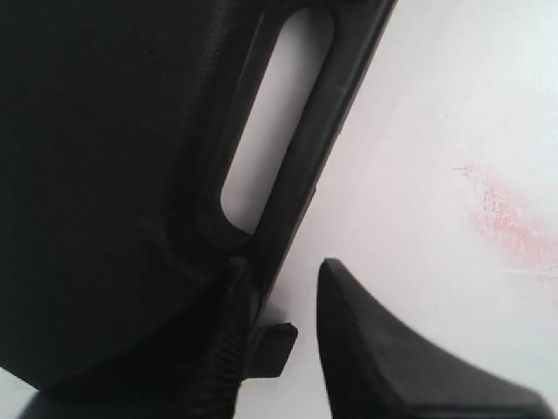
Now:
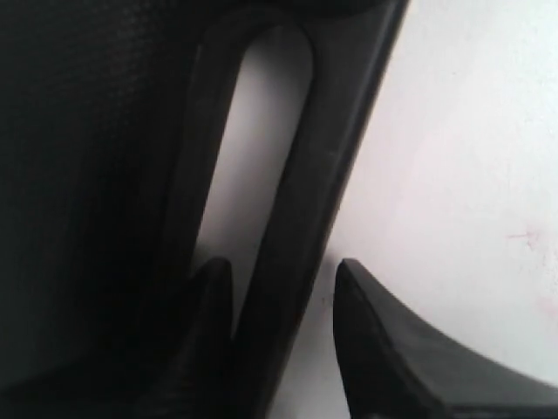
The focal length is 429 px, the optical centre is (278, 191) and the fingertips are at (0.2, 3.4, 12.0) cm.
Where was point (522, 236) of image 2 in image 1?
[462, 169]
